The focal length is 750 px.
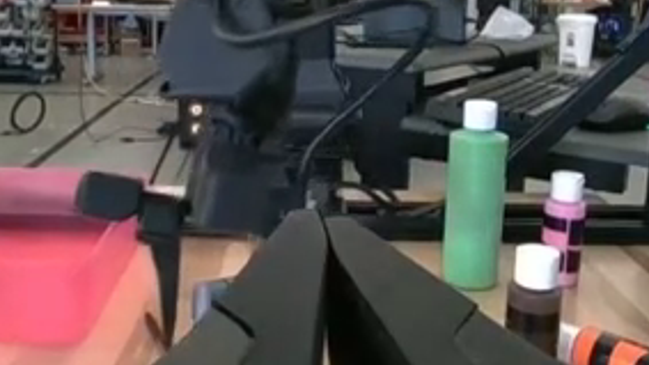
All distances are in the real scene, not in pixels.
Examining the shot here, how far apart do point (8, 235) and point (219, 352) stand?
0.608 m

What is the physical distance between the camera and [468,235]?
0.599 m

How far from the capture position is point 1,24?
3.799m

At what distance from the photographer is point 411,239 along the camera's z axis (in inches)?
27.11

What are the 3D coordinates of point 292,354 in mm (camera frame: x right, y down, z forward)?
(-3, 15, 67)

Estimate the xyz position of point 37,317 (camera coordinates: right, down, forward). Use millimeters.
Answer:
(-178, 84, 453)

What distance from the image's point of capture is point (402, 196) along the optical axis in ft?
2.433

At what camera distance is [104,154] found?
2885 mm

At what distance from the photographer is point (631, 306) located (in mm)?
579

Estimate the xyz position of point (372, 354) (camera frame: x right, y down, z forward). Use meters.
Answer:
(0.005, 0.018, 0.079)

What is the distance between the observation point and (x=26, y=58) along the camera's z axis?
3864mm

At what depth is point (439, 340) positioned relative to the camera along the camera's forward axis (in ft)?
0.233

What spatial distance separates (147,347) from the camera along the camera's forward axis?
0.454 meters
